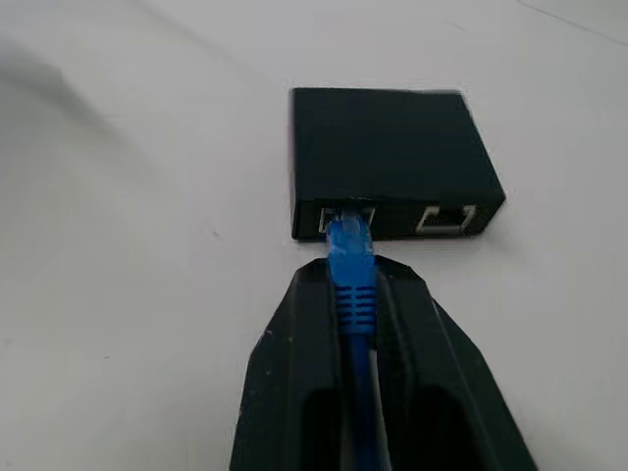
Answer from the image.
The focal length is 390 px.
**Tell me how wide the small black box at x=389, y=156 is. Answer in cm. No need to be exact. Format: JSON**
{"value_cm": 6}

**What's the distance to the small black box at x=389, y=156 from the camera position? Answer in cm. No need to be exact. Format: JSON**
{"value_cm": 11}

